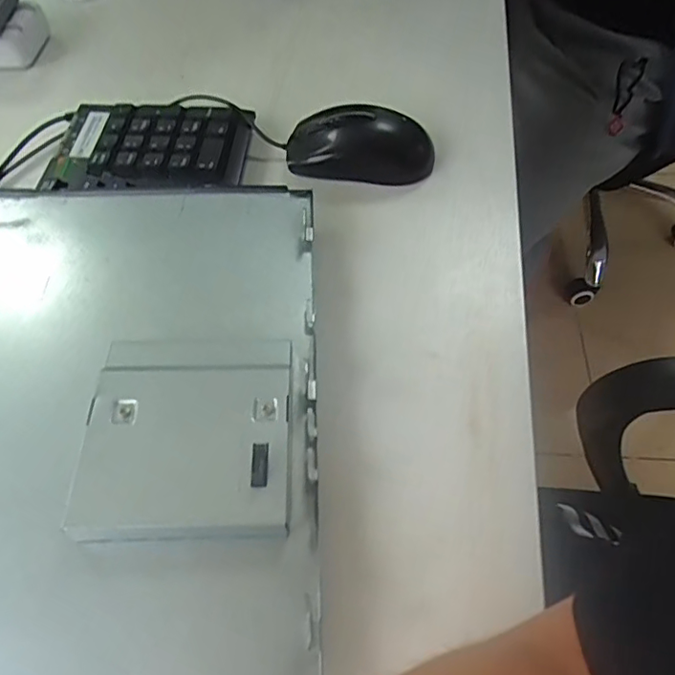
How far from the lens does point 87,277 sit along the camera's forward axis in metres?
0.319

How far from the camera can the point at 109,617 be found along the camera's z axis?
8.84 inches

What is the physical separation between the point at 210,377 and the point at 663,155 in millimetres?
916

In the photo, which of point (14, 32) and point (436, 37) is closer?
point (14, 32)

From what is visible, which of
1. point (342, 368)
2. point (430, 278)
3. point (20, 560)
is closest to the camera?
point (20, 560)

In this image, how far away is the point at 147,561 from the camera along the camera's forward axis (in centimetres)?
23.6

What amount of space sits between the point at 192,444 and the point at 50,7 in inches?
22.23

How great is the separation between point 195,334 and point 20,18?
0.393 meters

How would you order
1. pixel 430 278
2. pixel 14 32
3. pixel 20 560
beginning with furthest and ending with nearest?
1. pixel 14 32
2. pixel 430 278
3. pixel 20 560

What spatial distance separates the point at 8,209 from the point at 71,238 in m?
0.055

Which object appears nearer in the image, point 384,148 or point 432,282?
point 432,282

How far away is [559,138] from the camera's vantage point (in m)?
0.840

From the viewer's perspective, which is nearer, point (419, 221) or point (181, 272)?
point (181, 272)

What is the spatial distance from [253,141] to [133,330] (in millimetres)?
192

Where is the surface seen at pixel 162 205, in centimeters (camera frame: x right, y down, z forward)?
(-11.3, -8.5, 35.6)

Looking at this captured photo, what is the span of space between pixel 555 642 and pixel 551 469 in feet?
3.212

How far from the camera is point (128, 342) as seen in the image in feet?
0.938

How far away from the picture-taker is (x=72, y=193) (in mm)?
363

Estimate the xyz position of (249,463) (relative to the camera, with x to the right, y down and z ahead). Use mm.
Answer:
(-39, 55, 243)

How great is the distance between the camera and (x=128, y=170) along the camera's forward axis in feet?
1.230

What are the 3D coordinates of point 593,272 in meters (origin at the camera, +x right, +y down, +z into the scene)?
(0.563, -0.142, 1.220)

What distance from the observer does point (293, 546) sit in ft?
0.790

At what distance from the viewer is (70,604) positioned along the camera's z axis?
0.227 metres
